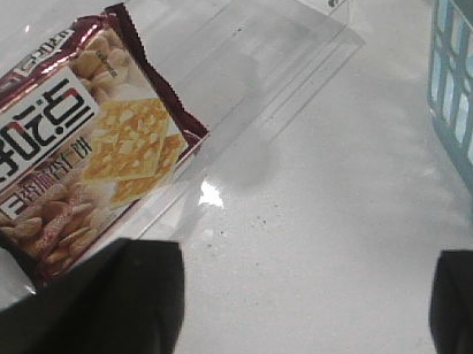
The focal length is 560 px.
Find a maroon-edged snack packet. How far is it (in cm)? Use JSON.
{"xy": [81, 130], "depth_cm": 33.1}
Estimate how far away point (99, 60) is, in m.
0.33
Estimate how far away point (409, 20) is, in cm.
49.7
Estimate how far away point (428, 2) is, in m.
0.51
